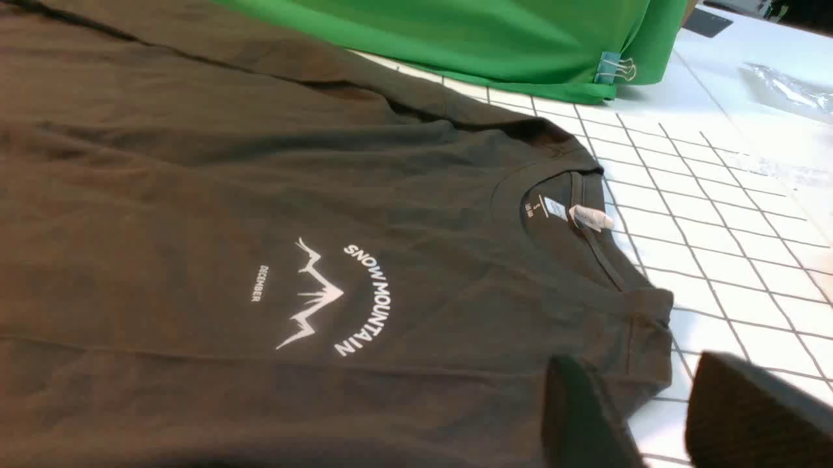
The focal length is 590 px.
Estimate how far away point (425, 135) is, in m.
0.500
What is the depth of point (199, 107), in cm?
46.1
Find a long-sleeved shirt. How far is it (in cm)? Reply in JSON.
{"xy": [196, 195], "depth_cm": 37.4}
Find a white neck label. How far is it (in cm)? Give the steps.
Pixel: (589, 218)
Opposite edges: (569, 209), (613, 226)
Span in the image = √((613 - 569)² + (226 - 209)²) = 47 px
Real span ≈ 3.4 cm
Depth = focal length · real span / span in the image = 590 · 3.4 / 47 = 42.7 cm
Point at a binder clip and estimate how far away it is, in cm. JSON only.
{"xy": [614, 64], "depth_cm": 63.6}
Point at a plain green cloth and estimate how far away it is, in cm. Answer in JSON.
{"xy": [455, 32], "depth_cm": 62.9}
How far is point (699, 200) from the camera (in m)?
0.508
